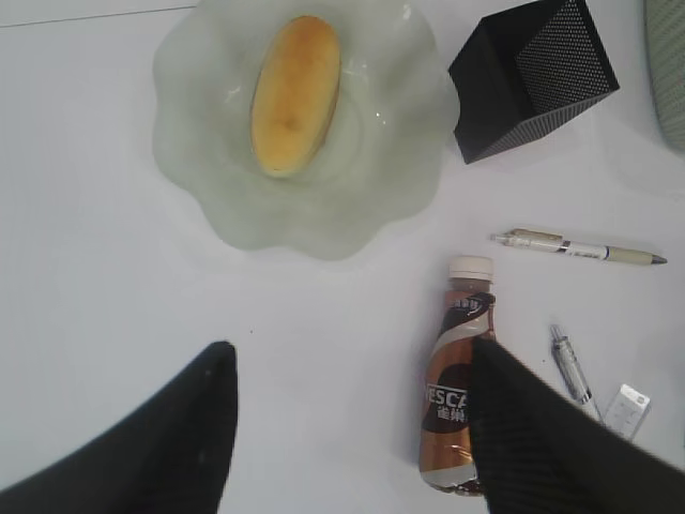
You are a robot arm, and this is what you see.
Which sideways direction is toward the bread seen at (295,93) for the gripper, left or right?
left
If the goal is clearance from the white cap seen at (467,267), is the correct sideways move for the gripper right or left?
left
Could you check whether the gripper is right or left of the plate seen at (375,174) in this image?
left
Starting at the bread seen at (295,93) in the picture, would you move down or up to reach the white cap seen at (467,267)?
down
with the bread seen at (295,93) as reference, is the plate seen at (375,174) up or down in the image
down
